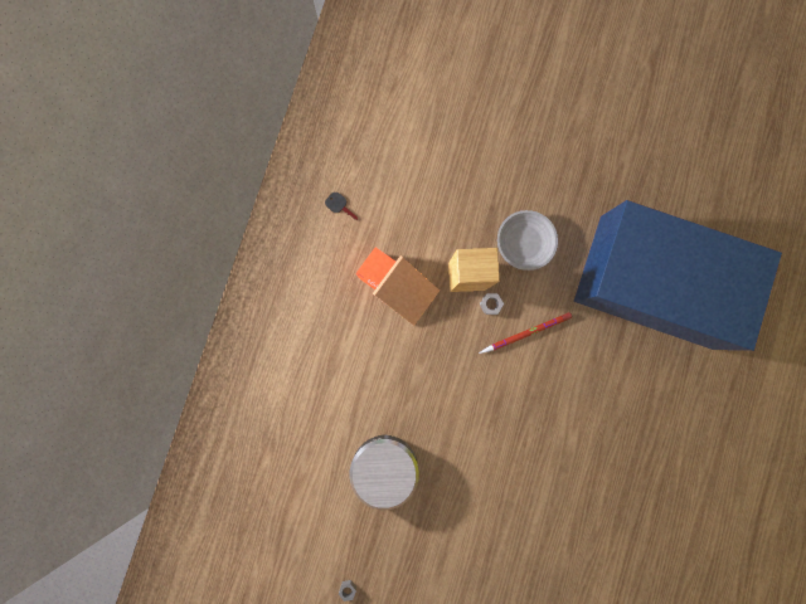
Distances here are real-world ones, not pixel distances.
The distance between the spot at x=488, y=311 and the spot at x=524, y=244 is 104 millimeters.
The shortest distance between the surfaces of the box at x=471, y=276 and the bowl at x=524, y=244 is 21 millimeters.
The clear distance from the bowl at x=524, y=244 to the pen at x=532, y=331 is 69 millimeters.
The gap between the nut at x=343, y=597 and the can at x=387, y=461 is 102 millimeters.
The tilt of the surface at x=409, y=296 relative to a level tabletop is 38°.
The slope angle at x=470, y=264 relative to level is 0°.
